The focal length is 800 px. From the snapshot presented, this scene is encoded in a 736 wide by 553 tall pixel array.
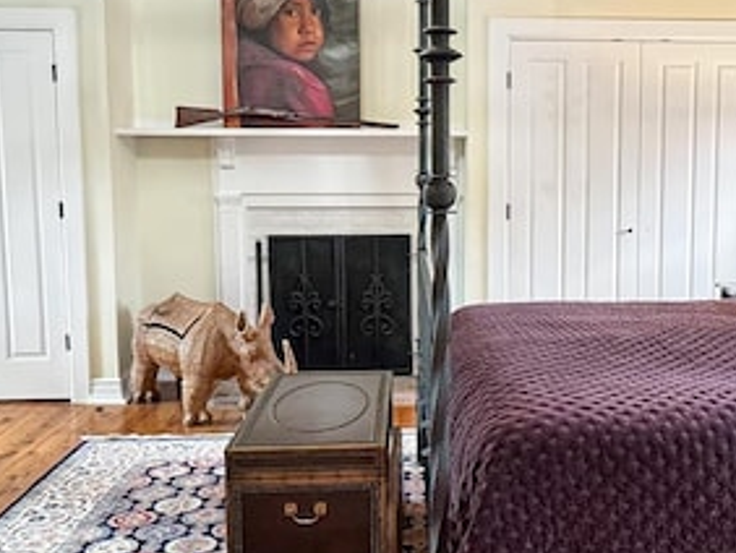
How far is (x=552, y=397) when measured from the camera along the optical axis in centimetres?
163

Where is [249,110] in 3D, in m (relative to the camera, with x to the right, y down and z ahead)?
(-0.58, -0.85, 4.19)

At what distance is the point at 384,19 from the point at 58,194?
1.86 meters

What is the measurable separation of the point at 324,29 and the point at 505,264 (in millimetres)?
1534

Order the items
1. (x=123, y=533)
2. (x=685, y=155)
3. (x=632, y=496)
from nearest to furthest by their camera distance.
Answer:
1. (x=632, y=496)
2. (x=123, y=533)
3. (x=685, y=155)

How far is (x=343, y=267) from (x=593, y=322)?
82.8 inches

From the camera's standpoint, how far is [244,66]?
4.24 m

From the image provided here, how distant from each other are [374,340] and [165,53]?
1.84 meters

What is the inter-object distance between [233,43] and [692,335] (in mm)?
2924

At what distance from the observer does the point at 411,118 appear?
168 inches

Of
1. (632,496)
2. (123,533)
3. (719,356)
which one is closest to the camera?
(632,496)

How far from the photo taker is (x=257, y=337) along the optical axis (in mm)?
3956

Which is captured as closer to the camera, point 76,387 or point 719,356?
point 719,356

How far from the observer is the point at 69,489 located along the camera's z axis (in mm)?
3108

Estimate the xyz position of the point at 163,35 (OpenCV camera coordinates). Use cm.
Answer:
(-102, -124, 429)

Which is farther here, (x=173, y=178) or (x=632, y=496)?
(x=173, y=178)

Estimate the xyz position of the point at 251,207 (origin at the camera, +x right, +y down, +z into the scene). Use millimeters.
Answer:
(-584, -370, 4359)

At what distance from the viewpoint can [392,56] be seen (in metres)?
4.22

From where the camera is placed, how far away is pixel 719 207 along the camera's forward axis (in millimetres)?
4004

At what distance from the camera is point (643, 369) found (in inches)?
72.3

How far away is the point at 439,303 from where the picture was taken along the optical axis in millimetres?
1619

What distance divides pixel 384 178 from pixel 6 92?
1.87 meters
